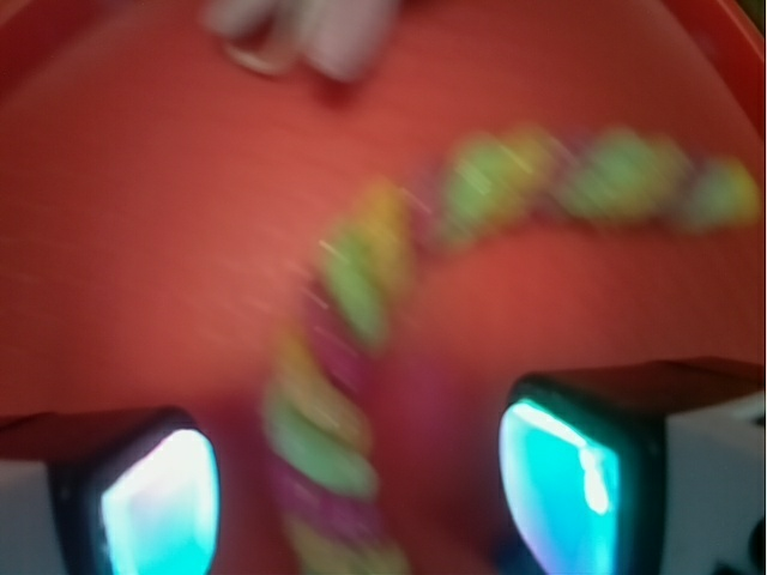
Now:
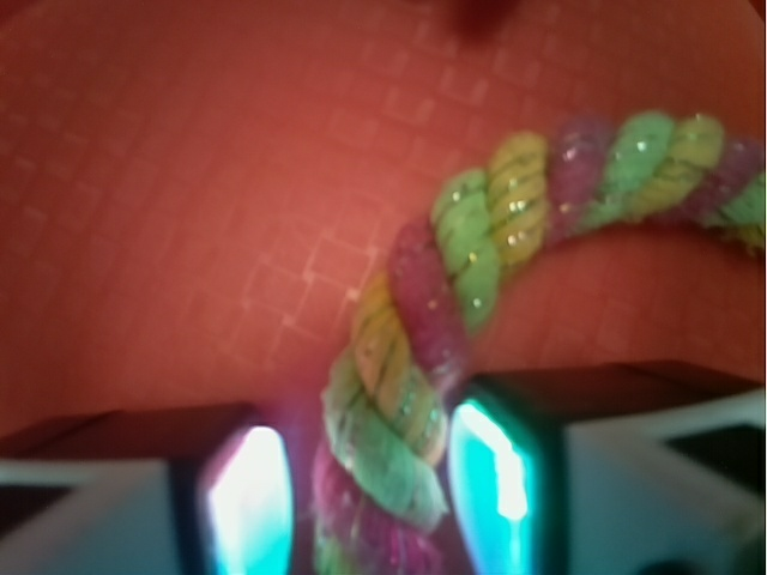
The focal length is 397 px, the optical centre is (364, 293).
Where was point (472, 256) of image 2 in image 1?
moved
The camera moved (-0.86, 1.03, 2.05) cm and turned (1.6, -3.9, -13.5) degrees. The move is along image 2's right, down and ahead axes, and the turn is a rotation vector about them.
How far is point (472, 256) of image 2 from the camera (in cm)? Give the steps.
Same point in image 1: it moved, so can't triangulate
Depth ≈ 5.5 cm
